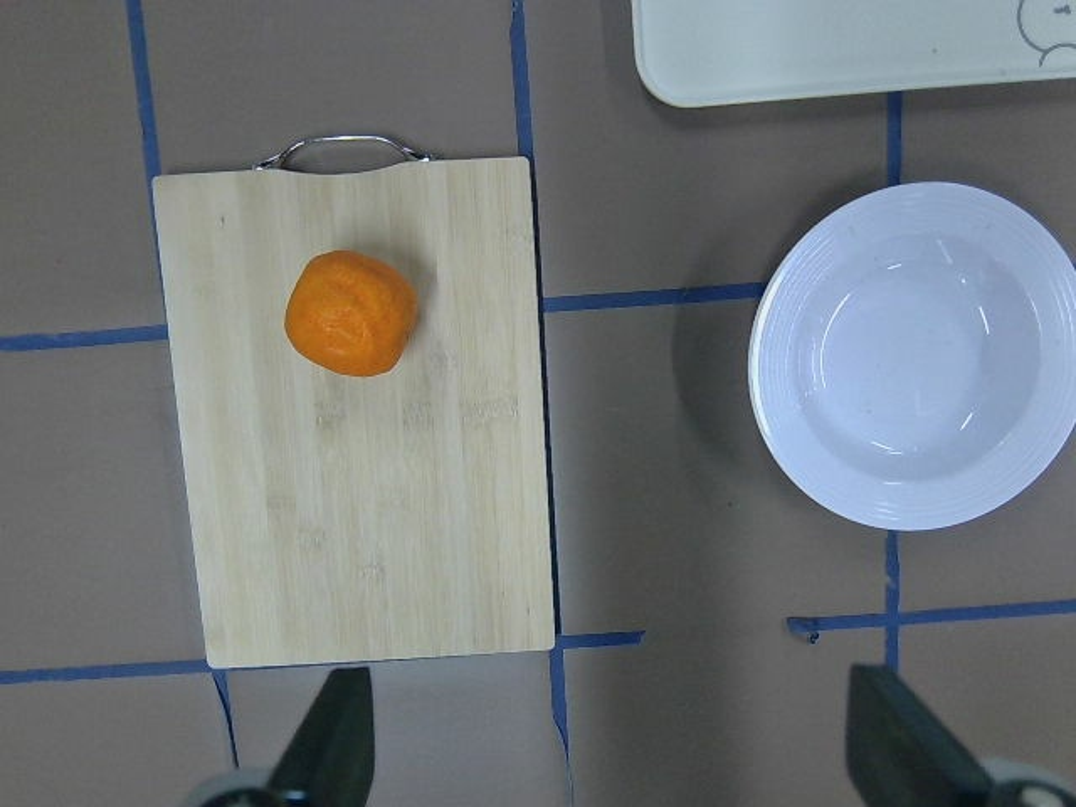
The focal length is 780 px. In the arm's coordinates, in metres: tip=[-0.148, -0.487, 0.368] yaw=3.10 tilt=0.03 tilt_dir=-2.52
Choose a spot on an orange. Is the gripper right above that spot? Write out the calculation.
Orange: pixel (353, 306)
Going straight down, the gripper lands at: (554, 437)
Gap right in the picture ≈ -0.114 m
Gap up in the picture ≈ 0.088 m
Picture right, in the arm's axes = (cos(yaw), sin(yaw)) = (cos(3.10), sin(3.10)) = (-0.999, 0.042)
Picture up, in the arm's axes = (-sin(yaw), cos(yaw)) = (-0.042, -0.999)
Move = gap right × picture right + gap up × picture up = -0.114 × (-0.999, 0.042) + 0.088 × (-0.042, -0.999) = (0.110, -0.093) m
New position = tip + move = (-0.148, -0.487) + (0.110, -0.093) = (-0.038, -0.580) m
Distance to move = √(0.110² + (-0.093)²) = 0.144 m
Lined up (within 0.02 m)? 0.144 ≥ 0.02, so no
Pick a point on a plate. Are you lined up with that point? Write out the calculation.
Plate: pixel (913, 352)
Going straight down, the gripper lands at: (554, 437)
Gap right in the picture ≈ 0.242 m
Gap up in the picture ≈ 0.054 m
Picture right, in the arm's axes = (cos(yaw), sin(yaw)) = (cos(3.10), sin(3.10)) = (-0.999, 0.042)
Picture up, in the arm's axes = (-sin(yaw), cos(yaw)) = (-0.042, -0.999)
Move = gap right × picture right + gap up × picture up = 0.242 × (-0.999, 0.042) + 0.054 × (-0.042, -0.999) = (-0.244, -0.044) m
New position = tip + move = (-0.148, -0.487) + (-0.244, -0.044) = (-0.392, -0.531) m
Distance to move = √((-0.244)² + (-0.044)²) = 0.248 m
Lined up (within 0.02 m)? 0.248 ≥ 0.02, so no
